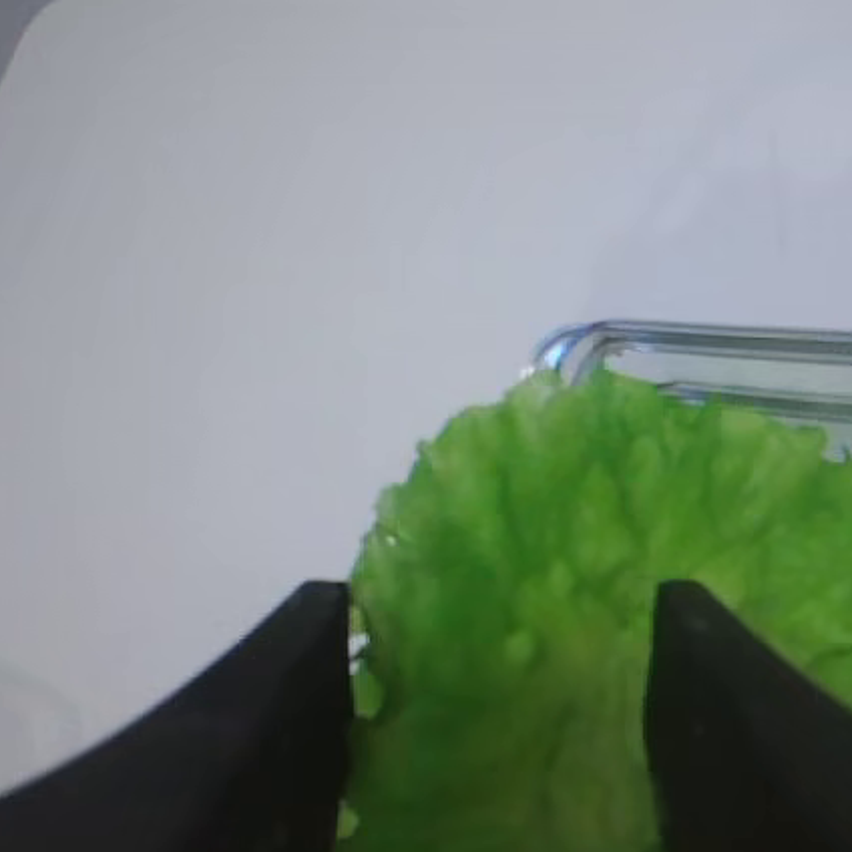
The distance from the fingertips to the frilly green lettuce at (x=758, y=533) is 6 cm.
